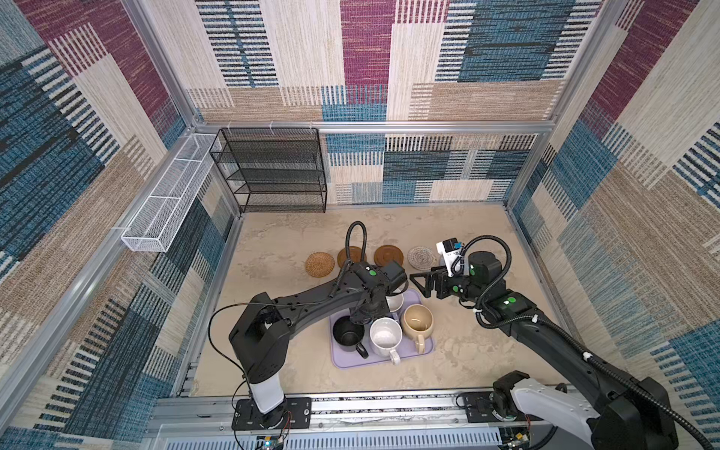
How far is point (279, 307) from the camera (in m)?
0.48
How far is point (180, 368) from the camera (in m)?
0.88
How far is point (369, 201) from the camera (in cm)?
125.4
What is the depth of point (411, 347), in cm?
83.6
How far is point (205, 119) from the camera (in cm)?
94.1
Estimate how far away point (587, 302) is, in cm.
84.8
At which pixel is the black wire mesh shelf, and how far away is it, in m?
(264, 168), 1.111 m
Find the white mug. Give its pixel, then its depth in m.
(386, 333), 0.866 m
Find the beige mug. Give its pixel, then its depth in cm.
(417, 320), 89.3 cm
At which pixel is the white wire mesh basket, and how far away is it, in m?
(160, 215), 0.738 m
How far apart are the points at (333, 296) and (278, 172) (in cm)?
75.9
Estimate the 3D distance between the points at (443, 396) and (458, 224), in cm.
65.9
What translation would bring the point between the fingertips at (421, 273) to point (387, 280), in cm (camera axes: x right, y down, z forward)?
-10.8, -0.4, -14.7
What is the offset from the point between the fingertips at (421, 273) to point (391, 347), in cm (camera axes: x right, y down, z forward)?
-8.8, 19.4, -3.5
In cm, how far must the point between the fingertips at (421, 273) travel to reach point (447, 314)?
22.3
